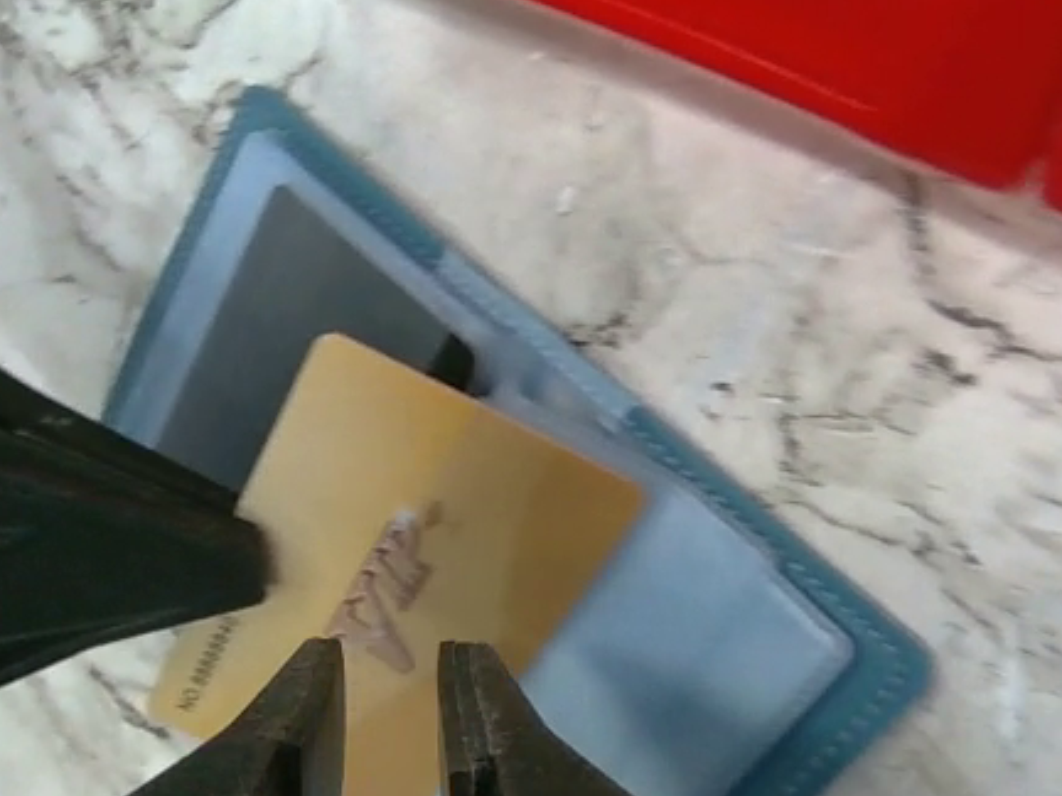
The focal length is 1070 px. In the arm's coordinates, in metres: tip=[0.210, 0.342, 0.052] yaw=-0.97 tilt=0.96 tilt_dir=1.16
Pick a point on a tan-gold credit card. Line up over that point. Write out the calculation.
Tan-gold credit card: at (446, 526)
Spot straight below the gripper: (504, 626)
Offset right in the image ~ -0.007 m
Offset up in the image ~ 0.017 m
Image right, in the arm's axes = (cos(yaw), sin(yaw)) = (cos(-0.97), sin(-0.97)) = (0.565, -0.825)
Image up, in the arm's axes = (-sin(yaw), cos(yaw)) = (0.825, 0.565)
Move = offset right * image right + offset up * image up = -0.007 * (0.565, -0.825) + 0.017 * (0.825, 0.565) = (0.010, 0.015) m
Goal = tip + move = (0.210, 0.342) + (0.010, 0.015) = (0.220, 0.357) m
Distance to move = sqrt(0.010**2 + 0.015**2) = 0.018 m
Lined up before the move (within 0.02 m)? 0.018 < 0.02, so yes
